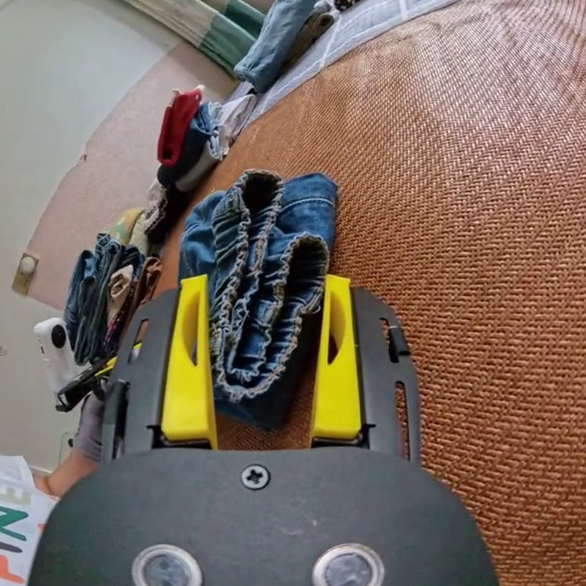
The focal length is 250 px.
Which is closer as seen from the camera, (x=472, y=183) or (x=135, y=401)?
(x=135, y=401)

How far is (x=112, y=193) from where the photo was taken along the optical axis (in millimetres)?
1065

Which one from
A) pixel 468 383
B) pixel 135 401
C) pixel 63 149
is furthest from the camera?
pixel 63 149

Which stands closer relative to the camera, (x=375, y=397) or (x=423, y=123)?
(x=375, y=397)

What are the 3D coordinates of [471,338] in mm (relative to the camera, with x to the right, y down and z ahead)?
(79, 20, 97)

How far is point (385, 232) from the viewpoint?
15.2 centimetres

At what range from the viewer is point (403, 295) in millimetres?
130

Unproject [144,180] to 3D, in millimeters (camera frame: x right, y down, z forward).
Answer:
(-814, -618, 1169)

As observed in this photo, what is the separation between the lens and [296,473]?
4.6cm

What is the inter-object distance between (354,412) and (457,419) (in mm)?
62

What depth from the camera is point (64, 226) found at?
91.2 cm

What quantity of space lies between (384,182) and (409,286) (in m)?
0.08

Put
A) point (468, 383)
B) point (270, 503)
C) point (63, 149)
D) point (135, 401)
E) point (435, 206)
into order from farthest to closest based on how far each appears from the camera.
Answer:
point (63, 149) → point (435, 206) → point (468, 383) → point (135, 401) → point (270, 503)

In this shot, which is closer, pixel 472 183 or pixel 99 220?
pixel 472 183

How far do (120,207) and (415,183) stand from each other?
4.660 ft

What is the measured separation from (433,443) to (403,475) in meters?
0.07

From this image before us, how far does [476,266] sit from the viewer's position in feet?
0.34

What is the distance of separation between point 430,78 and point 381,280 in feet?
0.63

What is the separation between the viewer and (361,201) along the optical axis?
0.577ft

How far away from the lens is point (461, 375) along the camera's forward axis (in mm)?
95

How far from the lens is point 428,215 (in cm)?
13.2

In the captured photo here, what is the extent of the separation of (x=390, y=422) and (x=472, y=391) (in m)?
0.06

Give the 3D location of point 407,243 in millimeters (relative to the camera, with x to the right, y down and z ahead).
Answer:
(66, -28, 138)
